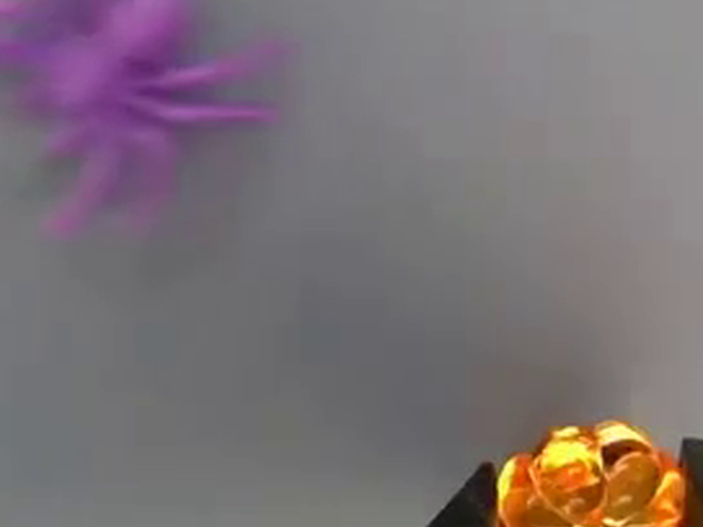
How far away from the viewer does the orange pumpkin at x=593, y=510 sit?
4in
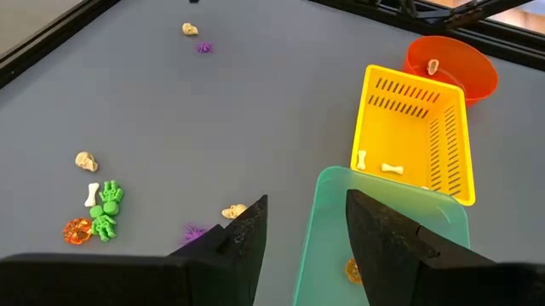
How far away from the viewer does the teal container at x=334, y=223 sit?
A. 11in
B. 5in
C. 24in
A.
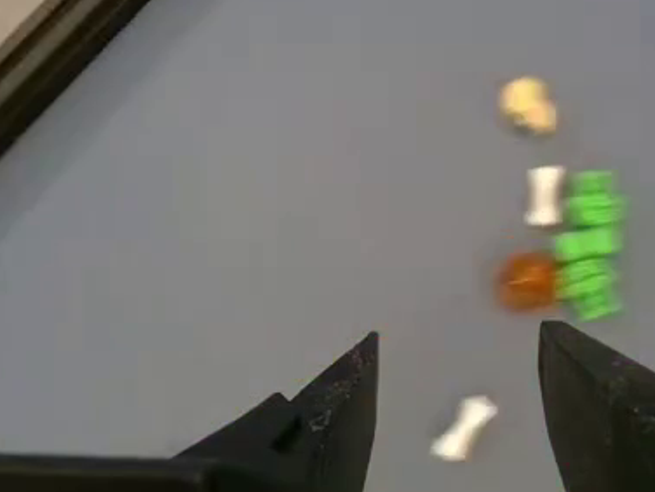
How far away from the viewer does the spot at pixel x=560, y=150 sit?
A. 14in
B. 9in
B.
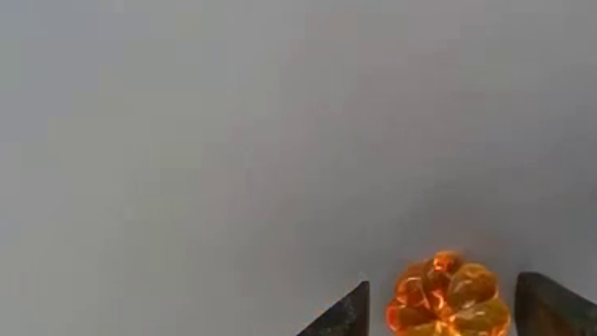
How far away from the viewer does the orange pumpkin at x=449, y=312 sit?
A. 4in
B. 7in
A.
